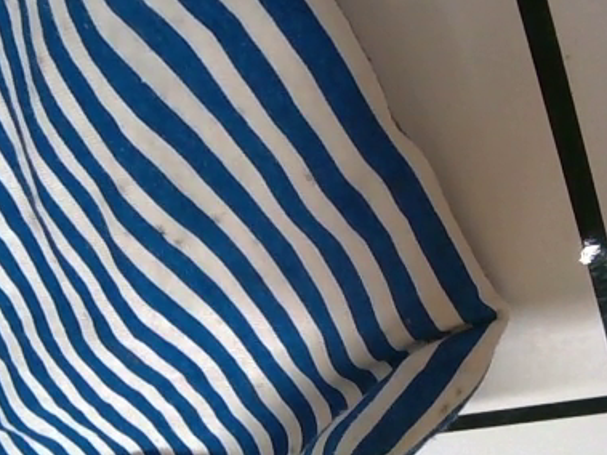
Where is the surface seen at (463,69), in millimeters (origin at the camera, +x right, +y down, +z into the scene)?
(24, -24, 95)

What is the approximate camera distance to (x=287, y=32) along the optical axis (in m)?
0.097

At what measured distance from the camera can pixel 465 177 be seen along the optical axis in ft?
0.335

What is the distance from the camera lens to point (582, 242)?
10.1 centimetres

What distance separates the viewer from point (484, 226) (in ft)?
0.345

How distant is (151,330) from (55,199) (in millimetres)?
32

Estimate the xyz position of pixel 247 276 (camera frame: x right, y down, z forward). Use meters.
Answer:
(-0.010, 0.009, 0.118)

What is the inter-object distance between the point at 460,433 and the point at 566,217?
0.169 ft

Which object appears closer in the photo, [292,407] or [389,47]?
[389,47]

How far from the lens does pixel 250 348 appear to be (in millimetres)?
124

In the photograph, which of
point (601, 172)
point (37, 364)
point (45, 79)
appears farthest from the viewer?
point (37, 364)

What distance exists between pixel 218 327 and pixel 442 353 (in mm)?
45

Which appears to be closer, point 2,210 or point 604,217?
point 604,217

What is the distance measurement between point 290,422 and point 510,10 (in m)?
0.085

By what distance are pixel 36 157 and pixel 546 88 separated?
0.306 ft

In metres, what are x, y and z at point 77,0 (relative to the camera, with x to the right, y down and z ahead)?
(-0.037, -0.037, 0.107)

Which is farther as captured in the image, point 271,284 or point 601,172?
point 271,284

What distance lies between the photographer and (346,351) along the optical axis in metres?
0.115

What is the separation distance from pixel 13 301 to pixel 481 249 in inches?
4.09

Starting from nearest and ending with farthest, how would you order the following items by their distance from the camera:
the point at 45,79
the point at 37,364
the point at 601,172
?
the point at 601,172 → the point at 45,79 → the point at 37,364

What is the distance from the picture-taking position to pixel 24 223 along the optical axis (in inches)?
5.26

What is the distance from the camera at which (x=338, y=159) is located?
0.103 metres

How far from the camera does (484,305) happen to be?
4.16 inches
